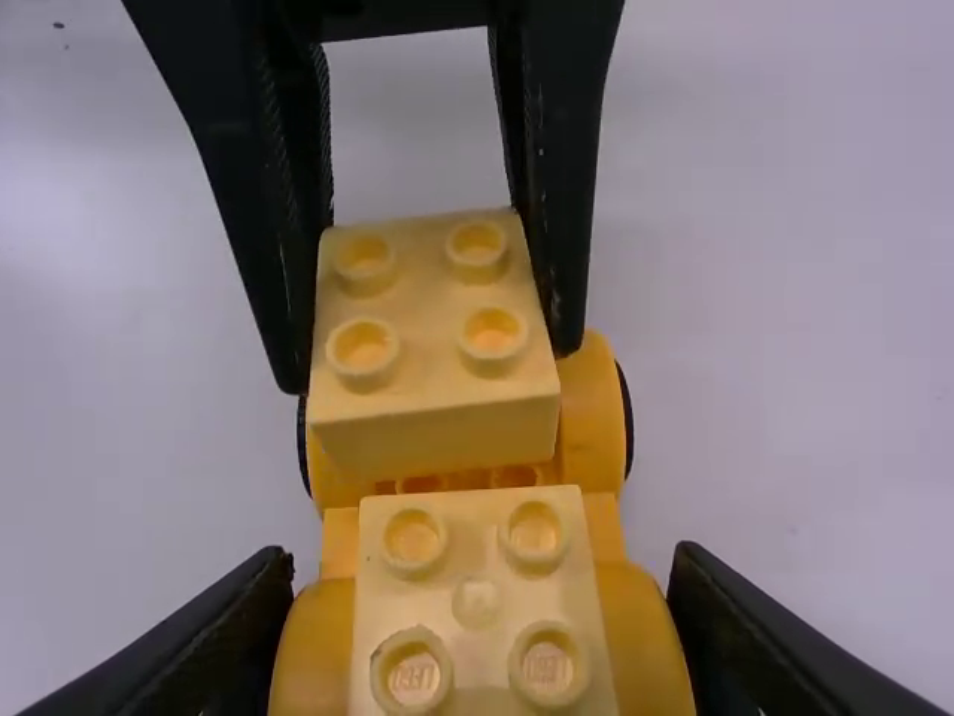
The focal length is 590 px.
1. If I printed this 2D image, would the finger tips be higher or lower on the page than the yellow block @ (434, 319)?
Lower.
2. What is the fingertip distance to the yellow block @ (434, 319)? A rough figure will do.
4 cm.
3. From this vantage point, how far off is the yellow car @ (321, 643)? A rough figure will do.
8 cm.
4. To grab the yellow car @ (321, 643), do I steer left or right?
Left.
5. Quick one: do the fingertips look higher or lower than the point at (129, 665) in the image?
Higher.
